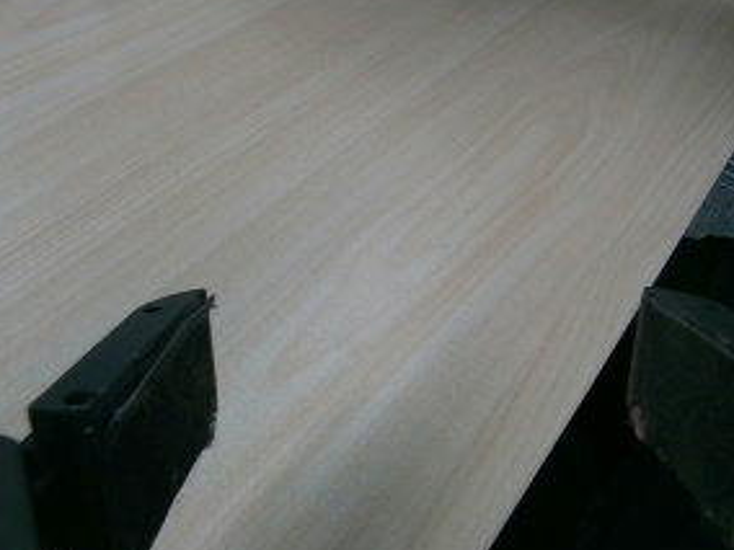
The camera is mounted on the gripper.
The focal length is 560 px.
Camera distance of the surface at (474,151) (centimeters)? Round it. Approximately 21 cm.
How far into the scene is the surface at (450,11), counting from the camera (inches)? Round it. I'd say 10 in.
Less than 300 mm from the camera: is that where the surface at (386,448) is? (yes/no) yes
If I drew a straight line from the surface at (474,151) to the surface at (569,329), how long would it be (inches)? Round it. My estimate is 3 in.
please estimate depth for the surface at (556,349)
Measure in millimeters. It's roughly 161 mm from the lens.
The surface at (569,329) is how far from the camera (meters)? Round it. 0.17 m or so.
